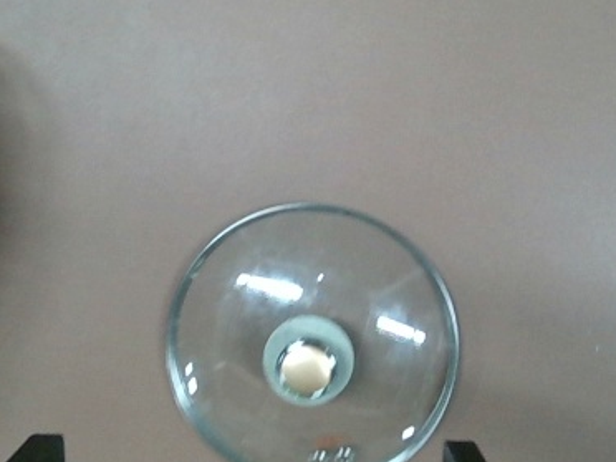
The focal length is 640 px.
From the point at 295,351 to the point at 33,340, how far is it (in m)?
0.24

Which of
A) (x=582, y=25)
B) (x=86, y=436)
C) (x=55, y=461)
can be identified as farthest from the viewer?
(x=86, y=436)

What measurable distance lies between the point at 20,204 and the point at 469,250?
0.38 meters

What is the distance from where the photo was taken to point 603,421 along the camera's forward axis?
0.52 metres

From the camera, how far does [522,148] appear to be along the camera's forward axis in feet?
1.69

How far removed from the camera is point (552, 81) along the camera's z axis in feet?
1.67

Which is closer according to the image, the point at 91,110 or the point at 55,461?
the point at 55,461

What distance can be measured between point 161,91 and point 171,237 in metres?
0.12

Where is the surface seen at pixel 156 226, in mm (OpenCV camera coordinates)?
(-127, -4, 536)

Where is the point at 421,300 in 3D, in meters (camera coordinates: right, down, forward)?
(0.092, 0.057, 0.526)

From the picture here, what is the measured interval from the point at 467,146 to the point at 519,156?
0.135 feet

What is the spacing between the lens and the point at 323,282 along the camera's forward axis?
0.53 m

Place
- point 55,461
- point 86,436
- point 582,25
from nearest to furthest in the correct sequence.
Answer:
point 55,461, point 582,25, point 86,436

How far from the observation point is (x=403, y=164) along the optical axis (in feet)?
1.71

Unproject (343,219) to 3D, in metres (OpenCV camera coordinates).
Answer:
(0.029, -0.010, 0.525)

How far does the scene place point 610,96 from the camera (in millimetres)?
507

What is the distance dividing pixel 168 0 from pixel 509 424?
0.45 m

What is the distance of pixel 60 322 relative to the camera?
1.793ft

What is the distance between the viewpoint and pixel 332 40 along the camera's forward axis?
0.52 meters

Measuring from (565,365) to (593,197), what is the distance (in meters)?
0.14

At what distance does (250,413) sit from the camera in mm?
541

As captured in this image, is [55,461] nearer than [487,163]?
Yes

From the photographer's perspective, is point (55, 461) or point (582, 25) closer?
point (55, 461)
